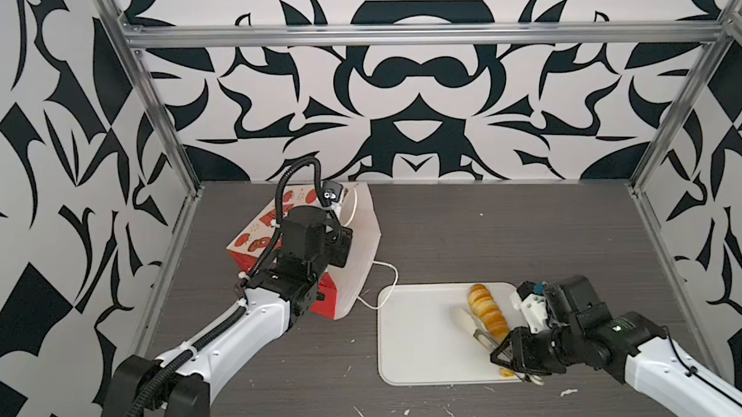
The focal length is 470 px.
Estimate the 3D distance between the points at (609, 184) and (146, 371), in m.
1.159
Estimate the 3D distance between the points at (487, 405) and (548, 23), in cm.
76.2
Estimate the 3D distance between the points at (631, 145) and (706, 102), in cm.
19.6
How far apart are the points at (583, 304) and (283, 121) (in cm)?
79.8
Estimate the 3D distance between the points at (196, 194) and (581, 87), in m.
0.992
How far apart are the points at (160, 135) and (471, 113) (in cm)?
73.7
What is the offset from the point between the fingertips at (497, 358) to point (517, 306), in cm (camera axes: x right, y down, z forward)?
2.7, -9.5, -2.8
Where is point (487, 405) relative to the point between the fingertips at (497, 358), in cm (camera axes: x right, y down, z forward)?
-0.7, 10.4, 5.9
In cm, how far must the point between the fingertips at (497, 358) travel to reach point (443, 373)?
13.0
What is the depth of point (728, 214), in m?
0.952
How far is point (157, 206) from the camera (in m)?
1.123
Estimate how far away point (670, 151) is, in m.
1.150
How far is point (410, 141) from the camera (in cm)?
117.3
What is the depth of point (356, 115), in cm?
112.9
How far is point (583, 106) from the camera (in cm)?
111.6
